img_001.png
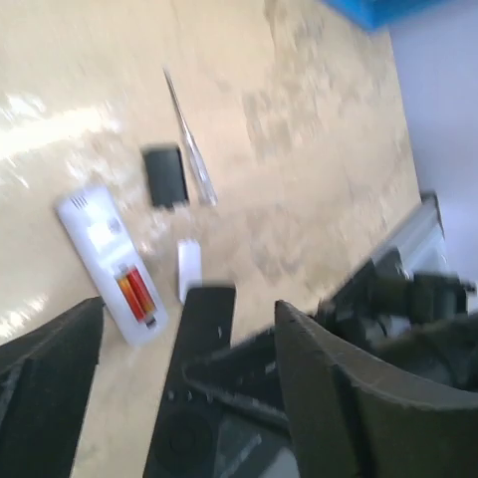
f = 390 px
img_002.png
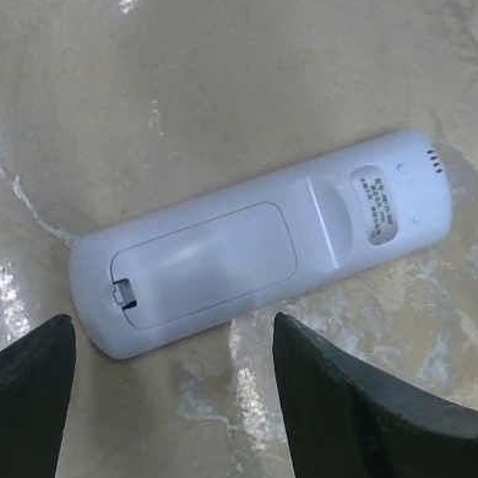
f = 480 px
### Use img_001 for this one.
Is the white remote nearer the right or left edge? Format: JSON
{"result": "left"}

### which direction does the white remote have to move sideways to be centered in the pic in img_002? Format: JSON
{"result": "right"}

